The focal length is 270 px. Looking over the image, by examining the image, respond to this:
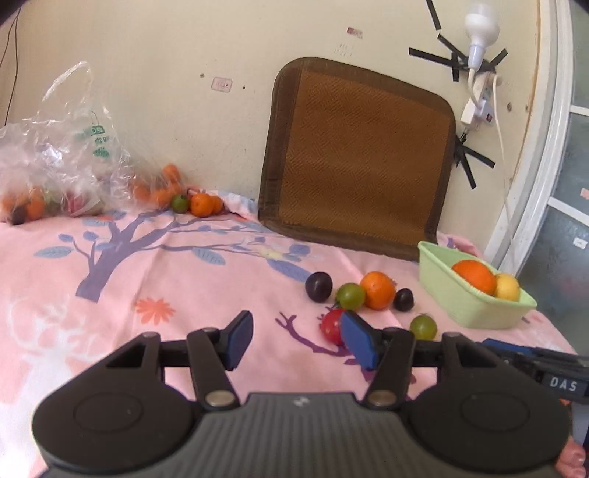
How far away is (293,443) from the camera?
4.5cm

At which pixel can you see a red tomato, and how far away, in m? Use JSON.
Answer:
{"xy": [331, 325], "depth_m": 0.206}

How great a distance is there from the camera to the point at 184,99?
38.7 centimetres

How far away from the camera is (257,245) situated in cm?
35.3

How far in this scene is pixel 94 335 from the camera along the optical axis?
0.140 m

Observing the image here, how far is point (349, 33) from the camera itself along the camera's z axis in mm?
377

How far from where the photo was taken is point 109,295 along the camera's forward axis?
17.7cm

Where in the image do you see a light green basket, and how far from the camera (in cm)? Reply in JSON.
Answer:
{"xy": [475, 307], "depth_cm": 27.0}

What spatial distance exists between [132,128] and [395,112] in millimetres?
483

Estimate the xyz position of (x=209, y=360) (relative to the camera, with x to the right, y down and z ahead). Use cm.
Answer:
(-2.9, 3.3, 7.7)

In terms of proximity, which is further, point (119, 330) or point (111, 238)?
point (111, 238)

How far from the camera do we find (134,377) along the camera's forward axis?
0.060m

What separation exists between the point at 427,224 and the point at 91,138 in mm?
656

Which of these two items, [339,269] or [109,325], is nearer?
[109,325]

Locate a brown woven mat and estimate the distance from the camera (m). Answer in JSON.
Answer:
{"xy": [357, 161], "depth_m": 0.479}

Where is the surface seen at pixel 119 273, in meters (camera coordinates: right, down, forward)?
(-0.162, 0.018, 0.206)

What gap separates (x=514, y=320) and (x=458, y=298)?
0.119m

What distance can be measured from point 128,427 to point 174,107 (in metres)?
0.487

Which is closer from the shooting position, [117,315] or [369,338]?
[369,338]

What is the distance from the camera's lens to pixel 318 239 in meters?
0.440
